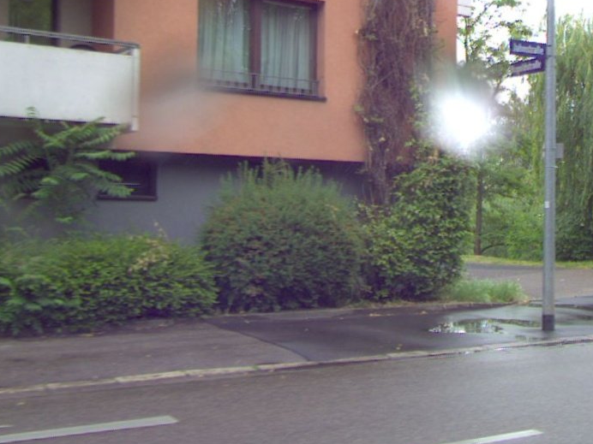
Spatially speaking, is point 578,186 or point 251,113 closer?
point 251,113

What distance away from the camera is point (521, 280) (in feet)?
58.4

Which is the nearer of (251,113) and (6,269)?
(6,269)

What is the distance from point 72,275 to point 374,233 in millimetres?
4824

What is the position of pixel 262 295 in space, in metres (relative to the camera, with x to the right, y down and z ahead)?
(-0.47, 1.01, 12.11)

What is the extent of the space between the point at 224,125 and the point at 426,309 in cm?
424

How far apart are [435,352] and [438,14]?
6.31 meters

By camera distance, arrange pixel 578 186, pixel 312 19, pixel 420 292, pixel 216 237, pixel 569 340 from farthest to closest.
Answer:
pixel 578 186, pixel 312 19, pixel 420 292, pixel 216 237, pixel 569 340

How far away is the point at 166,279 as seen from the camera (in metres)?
11.2

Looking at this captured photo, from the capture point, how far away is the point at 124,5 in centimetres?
1262

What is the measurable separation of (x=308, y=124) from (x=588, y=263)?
11047 mm

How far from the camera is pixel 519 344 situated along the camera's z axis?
961 centimetres

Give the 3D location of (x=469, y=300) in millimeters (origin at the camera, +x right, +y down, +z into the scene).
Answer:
(2799, 1220, 13570)

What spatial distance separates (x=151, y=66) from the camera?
42.2 ft

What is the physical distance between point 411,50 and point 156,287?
22.6ft

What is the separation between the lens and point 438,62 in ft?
51.5

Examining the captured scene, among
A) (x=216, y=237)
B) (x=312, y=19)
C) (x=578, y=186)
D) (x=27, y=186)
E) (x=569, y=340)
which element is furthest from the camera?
(x=578, y=186)

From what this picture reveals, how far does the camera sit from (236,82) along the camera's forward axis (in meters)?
13.9

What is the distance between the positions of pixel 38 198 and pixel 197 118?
9.75 feet

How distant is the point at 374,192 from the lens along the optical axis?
15.1 metres

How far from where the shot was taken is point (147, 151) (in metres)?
13.4

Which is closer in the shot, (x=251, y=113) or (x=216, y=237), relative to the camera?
(x=216, y=237)

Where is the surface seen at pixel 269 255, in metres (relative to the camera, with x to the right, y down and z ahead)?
(-0.36, 0.44, 11.78)
